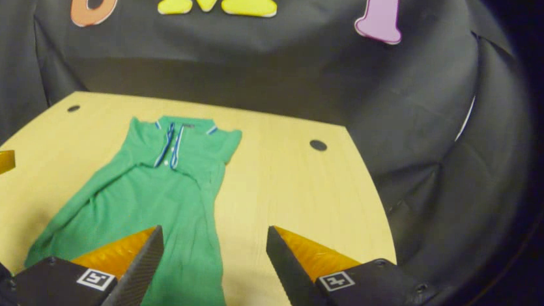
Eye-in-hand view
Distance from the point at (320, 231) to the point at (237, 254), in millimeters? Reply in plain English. Straight-line distance, the point at (237, 254) to the point at (320, 231): 166 mm.
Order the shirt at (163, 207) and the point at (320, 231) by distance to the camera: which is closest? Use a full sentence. Of the shirt at (163, 207) and the point at (320, 231), the shallower in depth is the shirt at (163, 207).
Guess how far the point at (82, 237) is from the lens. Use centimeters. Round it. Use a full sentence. From where the picture was taken, the point at (82, 237) is about 21 cm away.
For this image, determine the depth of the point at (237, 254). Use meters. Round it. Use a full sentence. From the viewpoint of this photo, the point at (237, 254) is 0.30 m away.
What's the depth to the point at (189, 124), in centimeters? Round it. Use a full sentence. Seen from the camera, the point at (189, 124) lies at a depth of 57 cm.
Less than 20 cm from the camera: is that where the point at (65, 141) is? no
